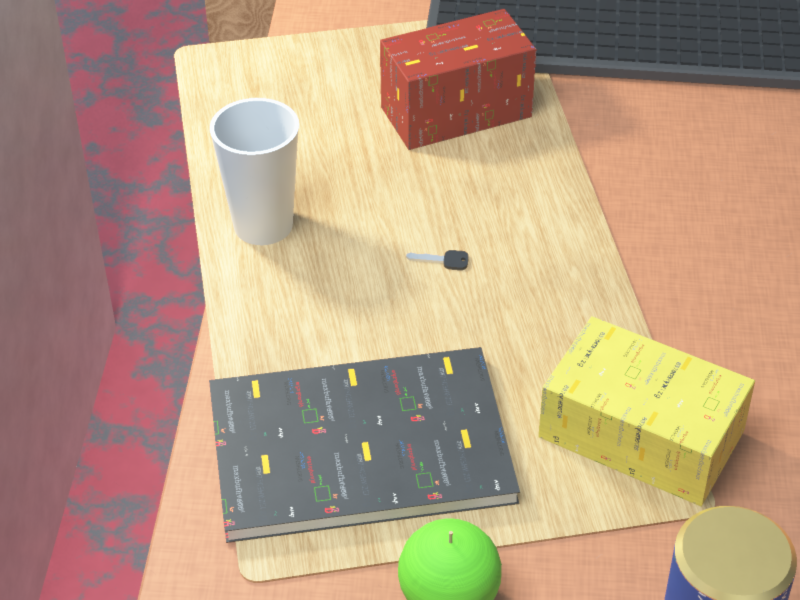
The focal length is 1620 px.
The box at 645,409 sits 1.14 meters from the camera.
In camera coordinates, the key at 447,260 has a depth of 1.32 meters.
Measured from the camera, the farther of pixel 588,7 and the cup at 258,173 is pixel 588,7.
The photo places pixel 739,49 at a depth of 1.50 meters.
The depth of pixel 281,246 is 1.34 meters.
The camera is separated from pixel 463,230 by 1.35 meters.
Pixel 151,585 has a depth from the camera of 1.11 meters.
